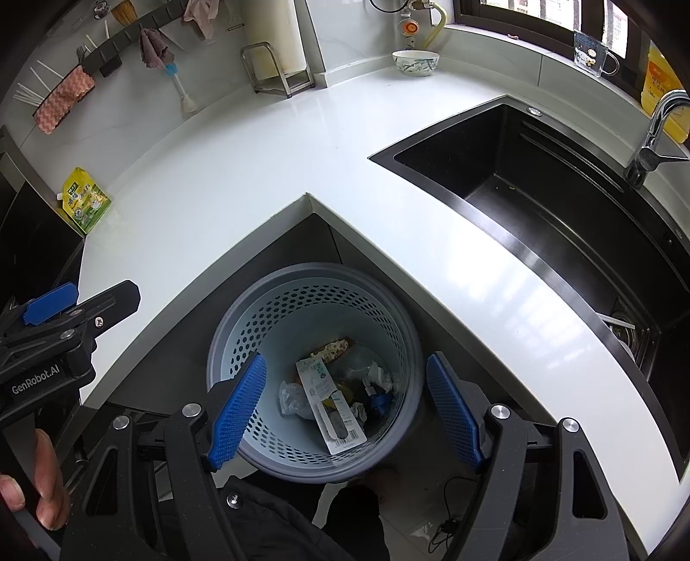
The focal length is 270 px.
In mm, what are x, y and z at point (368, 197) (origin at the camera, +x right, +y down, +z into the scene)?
(25, -110, 285)

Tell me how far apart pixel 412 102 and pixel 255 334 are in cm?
49.9

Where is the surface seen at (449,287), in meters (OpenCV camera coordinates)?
(0.089, -0.006, 0.219)

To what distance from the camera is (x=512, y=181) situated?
50.0 cm

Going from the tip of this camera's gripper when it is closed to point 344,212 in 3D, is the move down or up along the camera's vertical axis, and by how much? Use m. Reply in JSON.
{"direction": "up", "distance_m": 0.125}

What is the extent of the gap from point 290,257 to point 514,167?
0.53 m

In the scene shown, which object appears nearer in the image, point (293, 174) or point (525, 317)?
point (525, 317)

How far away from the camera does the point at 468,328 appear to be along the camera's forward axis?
20.0 cm

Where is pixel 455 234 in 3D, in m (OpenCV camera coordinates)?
(0.108, -0.059, 0.242)

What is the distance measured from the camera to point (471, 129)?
371mm

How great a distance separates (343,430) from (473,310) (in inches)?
9.60

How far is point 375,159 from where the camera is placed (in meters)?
0.32

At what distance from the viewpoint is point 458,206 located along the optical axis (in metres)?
0.26

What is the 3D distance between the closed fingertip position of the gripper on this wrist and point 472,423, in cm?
7.1

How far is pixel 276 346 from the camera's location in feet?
1.43

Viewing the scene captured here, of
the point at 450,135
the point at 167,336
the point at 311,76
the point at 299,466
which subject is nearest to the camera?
the point at 299,466

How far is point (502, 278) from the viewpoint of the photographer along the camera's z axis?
0.21 m

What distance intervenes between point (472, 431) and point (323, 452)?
0.32 meters

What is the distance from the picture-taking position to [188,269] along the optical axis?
0.29 metres

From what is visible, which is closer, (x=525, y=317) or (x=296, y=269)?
(x=525, y=317)

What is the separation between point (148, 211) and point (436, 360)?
21.46 inches

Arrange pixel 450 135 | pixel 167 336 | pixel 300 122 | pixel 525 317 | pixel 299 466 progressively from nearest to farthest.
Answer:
pixel 525 317 → pixel 299 466 → pixel 167 336 → pixel 450 135 → pixel 300 122

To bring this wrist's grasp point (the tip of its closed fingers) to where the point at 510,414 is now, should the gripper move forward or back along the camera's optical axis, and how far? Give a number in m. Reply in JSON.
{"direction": "back", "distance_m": 0.060}

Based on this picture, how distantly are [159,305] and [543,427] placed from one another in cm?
37.2

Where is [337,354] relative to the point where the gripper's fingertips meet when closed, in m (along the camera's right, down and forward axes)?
(-0.019, 0.082, 0.386)

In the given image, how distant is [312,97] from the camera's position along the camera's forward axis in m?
0.47

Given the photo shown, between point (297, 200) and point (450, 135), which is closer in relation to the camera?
point (297, 200)
